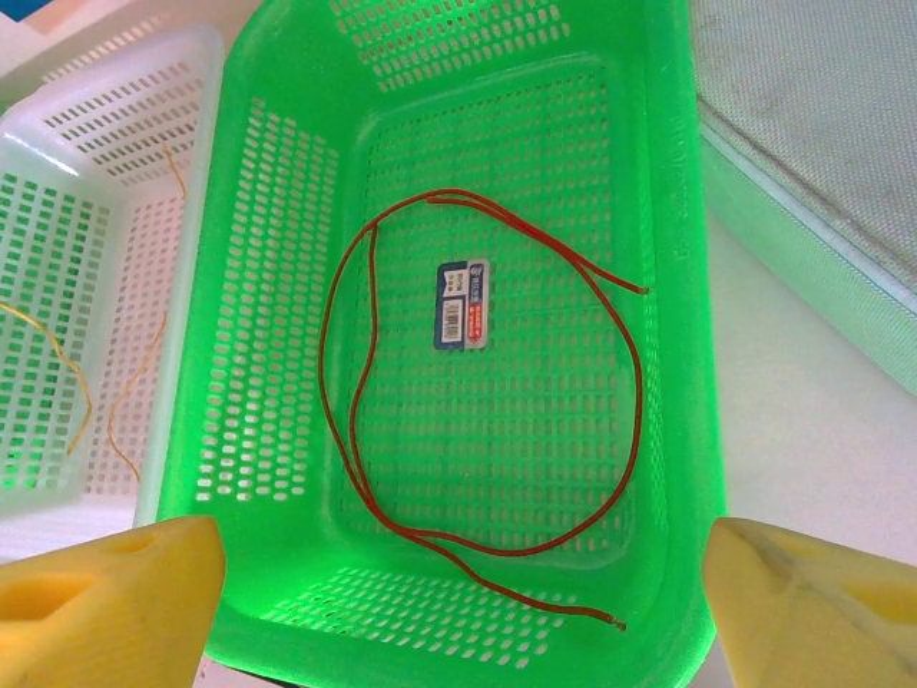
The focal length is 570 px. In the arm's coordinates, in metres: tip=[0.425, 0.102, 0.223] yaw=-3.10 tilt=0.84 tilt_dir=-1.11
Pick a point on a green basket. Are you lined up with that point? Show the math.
Green basket: at (257, 217)
Where the gripper would land if lowered vertically: (636, 522)
Gap right in the picture ≈ -0.198 m
Gap up in the picture ≈ 0.174 m
Picture right, in the arm's axes = (cos(yaw), sin(yaw)) = (cos(-3.10), sin(-3.10)) = (-0.999, -0.042)
Picture up, in the arm's axes = (-sin(yaw), cos(yaw)) = (0.042, -0.999)
Move = gap right × picture right + gap up × picture up = -0.198 × (-0.999, -0.042) + 0.174 × (0.042, -0.999) = (0.205, -0.166) m
Target = tip + move = (0.425, 0.102) + (0.205, -0.166) = (0.630, -0.064) m
Length of the move = √(0.205² + (-0.166)²) = 0.264 m
Lined up (within 0.02 m)? 0.264 ≥ 0.02, so no
